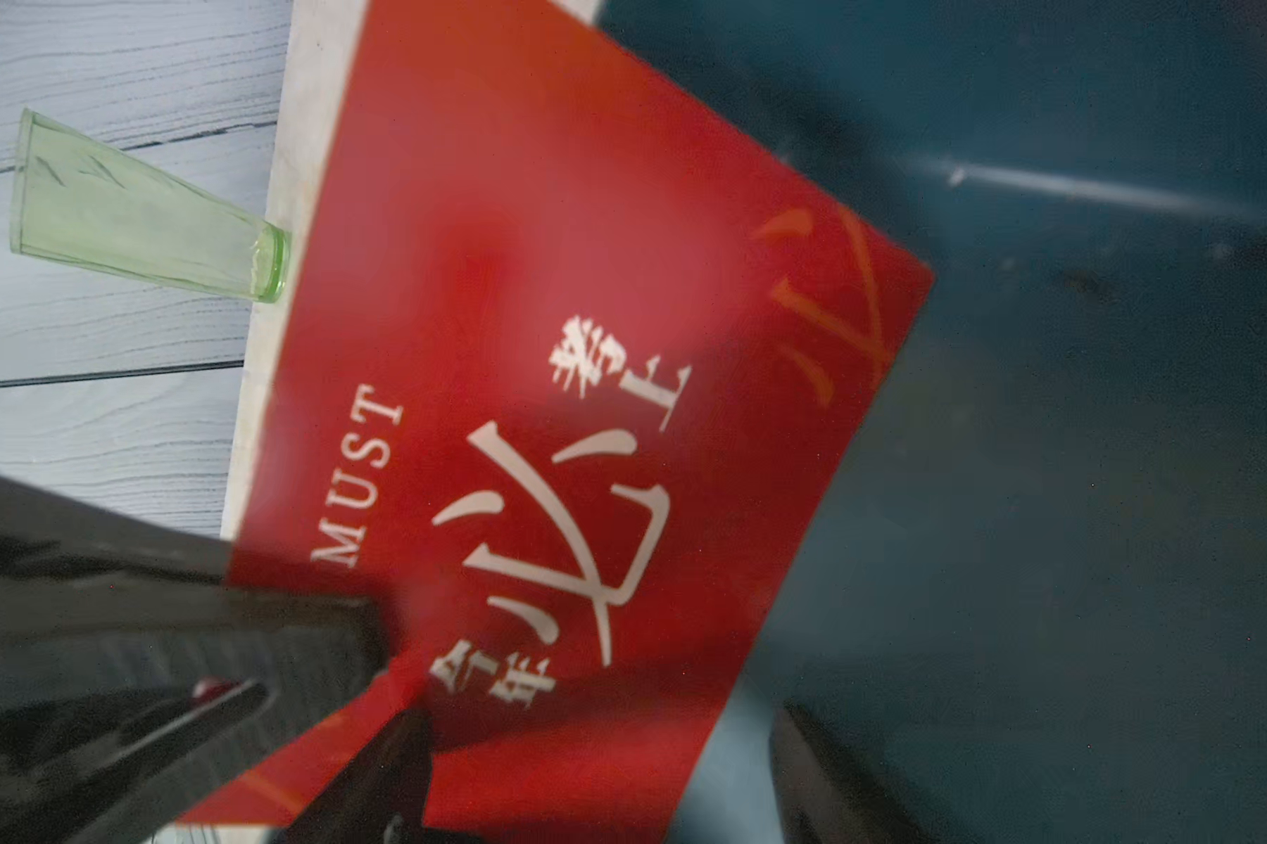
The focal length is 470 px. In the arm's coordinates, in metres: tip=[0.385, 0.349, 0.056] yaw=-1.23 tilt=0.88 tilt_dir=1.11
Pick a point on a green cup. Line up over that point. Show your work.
Green cup: pixel (104, 212)
Going straight down, the gripper lands at: (611, 707)
Gap right in the image ≈ -0.357 m
Gap up in the image ≈ 0.204 m
Image right, in the arm's axes = (cos(yaw), sin(yaw)) = (cos(-1.23), sin(-1.23)) = (0.334, -0.942)
Image up, in the arm's axes = (-sin(yaw), cos(yaw)) = (0.942, 0.334)
Move = gap right × image right + gap up × image up = -0.357 × (0.334, -0.942) + 0.204 × (0.942, 0.334) = (0.073, 0.404) m
Target = tip + move = (0.385, 0.349) + (0.073, 0.404) = (0.458, 0.753) m
Distance to move = √(0.073² + 0.404²) = 0.411 m
Lined up already (within 0.02 m)? 0.411 ≥ 0.02, so no
